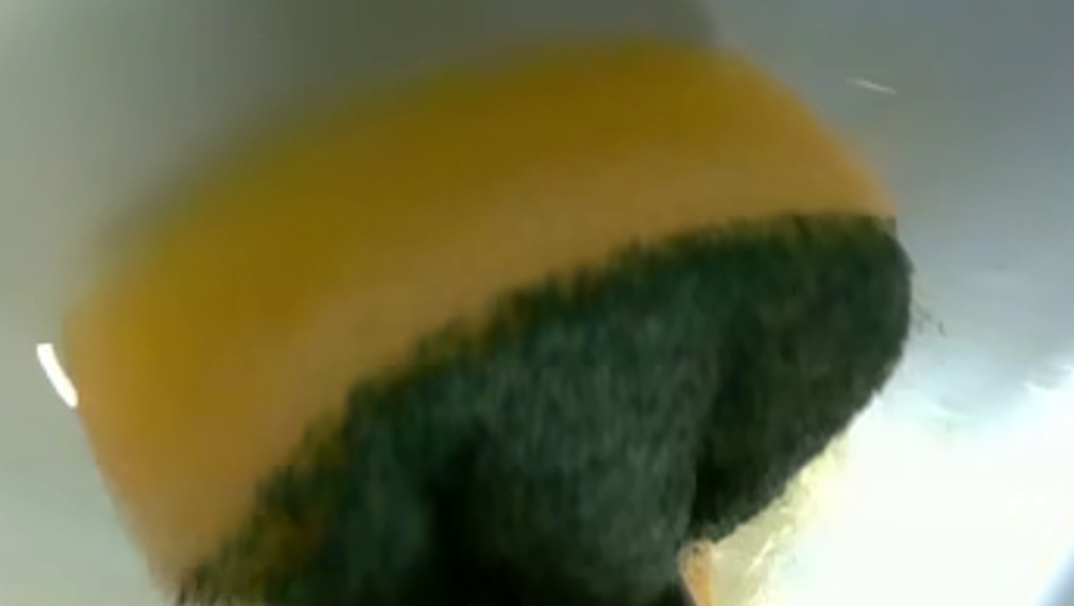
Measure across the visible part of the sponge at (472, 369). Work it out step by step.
True size ≈ 7.4 cm
Edge pixels: (139, 536), (868, 172)
Size in the image = √((868 - 139)² + (536 - 172)²) = 815 px
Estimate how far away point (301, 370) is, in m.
0.080
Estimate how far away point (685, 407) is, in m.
0.082
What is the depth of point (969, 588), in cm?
13.3
